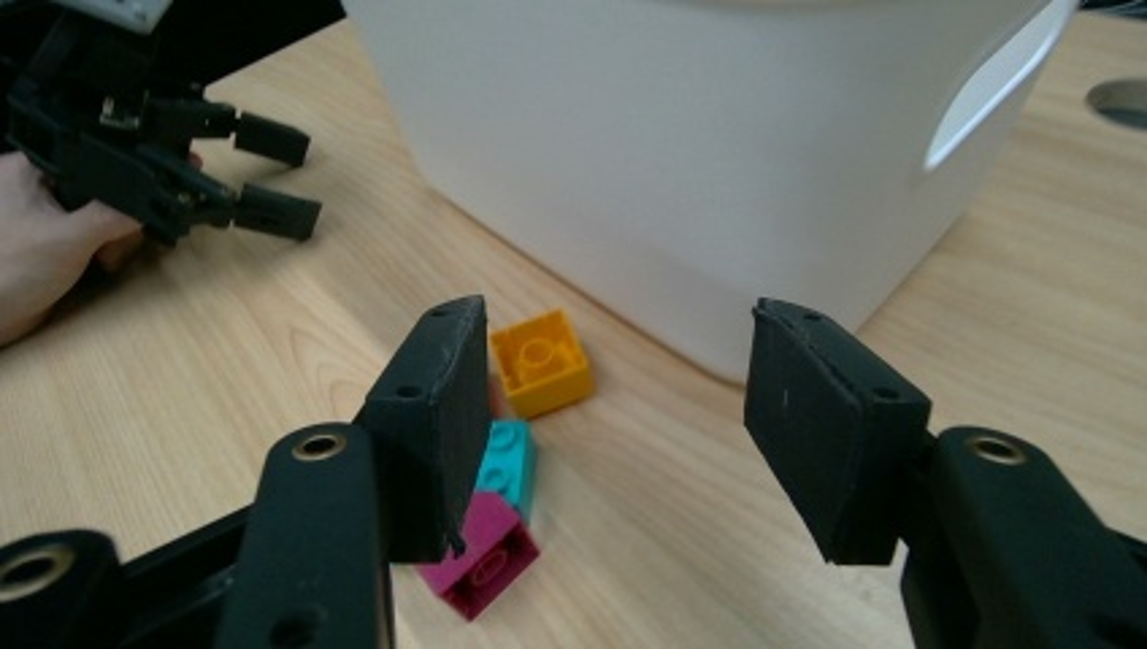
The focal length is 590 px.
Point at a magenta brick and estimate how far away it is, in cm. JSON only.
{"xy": [472, 577], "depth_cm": 18.0}
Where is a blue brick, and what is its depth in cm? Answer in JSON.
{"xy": [512, 455], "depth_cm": 20.0}
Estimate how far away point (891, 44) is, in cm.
11.1
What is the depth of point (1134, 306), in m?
0.222
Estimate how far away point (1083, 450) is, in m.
0.191
